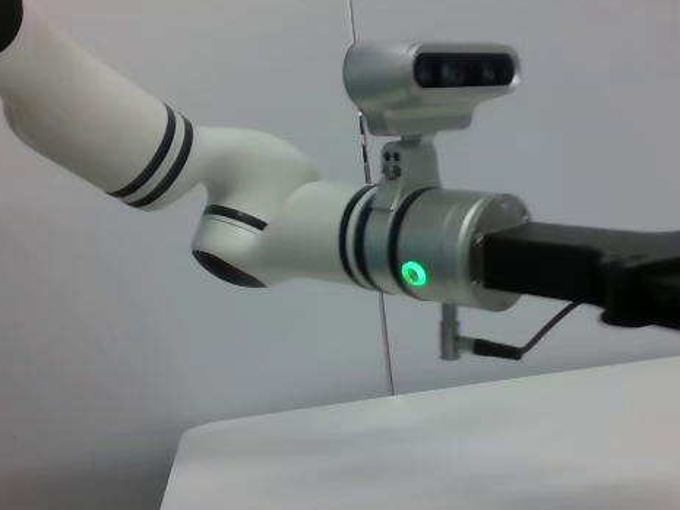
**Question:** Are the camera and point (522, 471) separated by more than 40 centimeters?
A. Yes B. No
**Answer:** A

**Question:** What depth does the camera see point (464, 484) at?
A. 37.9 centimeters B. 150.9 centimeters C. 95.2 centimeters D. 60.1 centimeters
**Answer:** D

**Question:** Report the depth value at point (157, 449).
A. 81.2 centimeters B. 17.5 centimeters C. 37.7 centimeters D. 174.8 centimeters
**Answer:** A

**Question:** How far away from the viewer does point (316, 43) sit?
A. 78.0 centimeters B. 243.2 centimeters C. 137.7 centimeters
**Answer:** A

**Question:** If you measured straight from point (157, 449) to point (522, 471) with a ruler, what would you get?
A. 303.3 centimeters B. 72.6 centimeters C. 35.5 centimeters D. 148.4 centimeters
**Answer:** C

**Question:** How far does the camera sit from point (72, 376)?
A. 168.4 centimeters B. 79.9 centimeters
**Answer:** B

